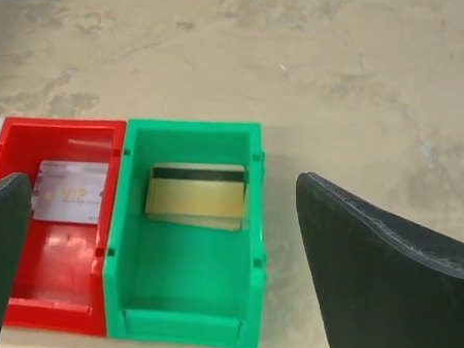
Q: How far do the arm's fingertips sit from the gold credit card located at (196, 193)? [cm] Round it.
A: 29 centimetres
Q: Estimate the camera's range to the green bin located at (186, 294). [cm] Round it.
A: 40 centimetres
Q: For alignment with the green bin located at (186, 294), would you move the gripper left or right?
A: Right
